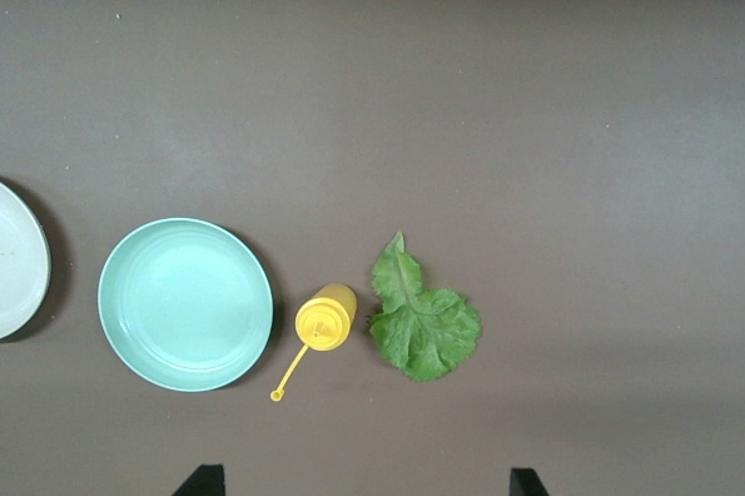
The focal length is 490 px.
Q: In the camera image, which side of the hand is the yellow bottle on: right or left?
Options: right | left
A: left
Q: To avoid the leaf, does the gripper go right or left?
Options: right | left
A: left
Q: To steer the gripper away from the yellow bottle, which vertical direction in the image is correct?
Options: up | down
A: down
